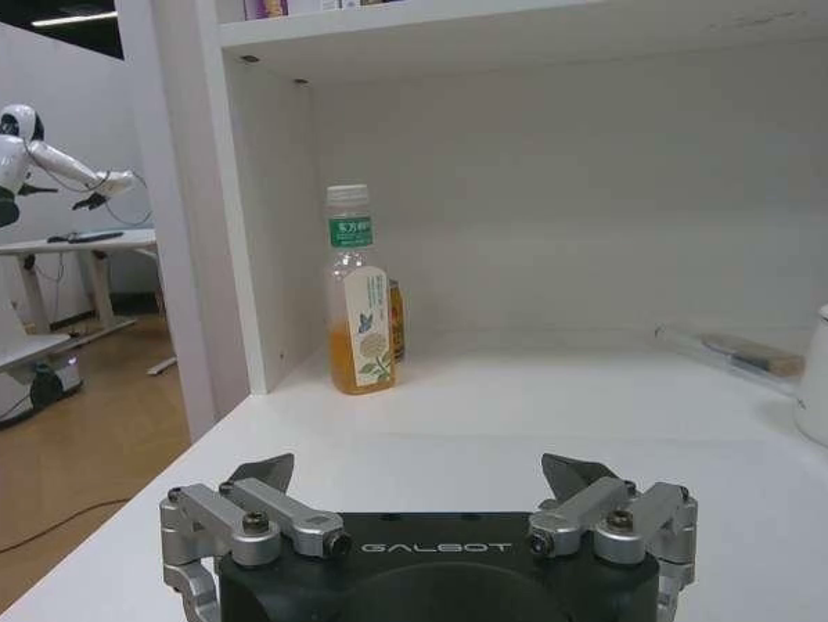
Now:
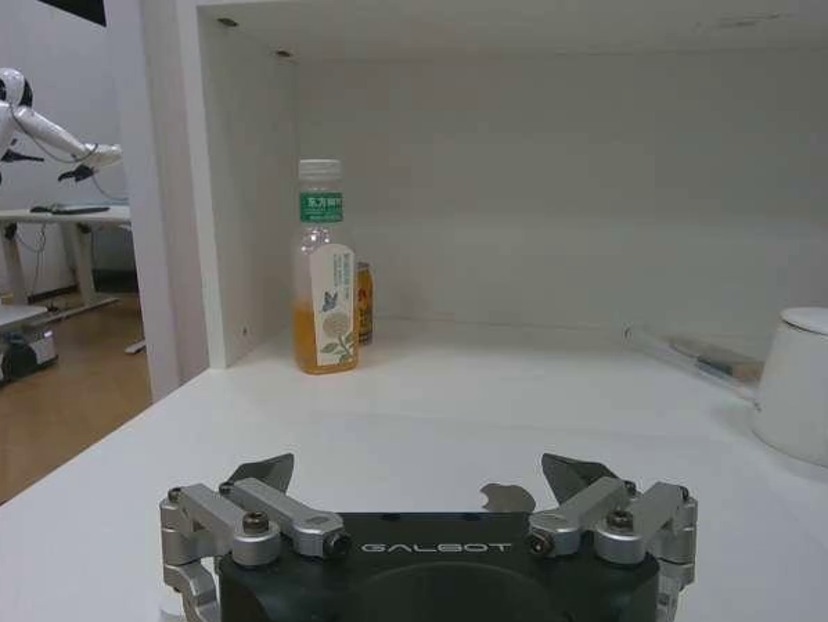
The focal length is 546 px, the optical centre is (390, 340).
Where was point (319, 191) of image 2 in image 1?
[349, 216]
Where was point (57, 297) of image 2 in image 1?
[77, 323]
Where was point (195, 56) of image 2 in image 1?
[223, 94]
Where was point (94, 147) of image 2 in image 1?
[106, 175]
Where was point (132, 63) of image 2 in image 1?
[152, 99]
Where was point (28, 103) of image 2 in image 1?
[40, 137]
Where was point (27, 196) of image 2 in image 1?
[43, 227]
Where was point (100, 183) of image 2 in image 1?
[113, 209]
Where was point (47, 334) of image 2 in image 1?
[72, 361]
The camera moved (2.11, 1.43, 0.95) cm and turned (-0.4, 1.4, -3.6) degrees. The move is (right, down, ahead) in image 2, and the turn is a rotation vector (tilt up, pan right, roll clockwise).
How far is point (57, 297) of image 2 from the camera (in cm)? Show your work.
Match in image 1: (77, 323)
Lens distortion: small
Corrected for the turn = (77, 323) rotated by (0.4, -1.4, 3.6) degrees = (61, 299)
Shift in x = 61 - 57 = 4 px, too small to triangulate
Estimated depth: about 412.6 cm
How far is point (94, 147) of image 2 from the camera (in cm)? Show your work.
Match in image 1: (106, 175)
Lens distortion: small
Corrected for the turn = (106, 175) rotated by (0.4, -1.4, 3.6) degrees = (99, 150)
Shift in x = 99 - 94 = 5 px, too small to triangulate
Estimated depth: about 265.6 cm
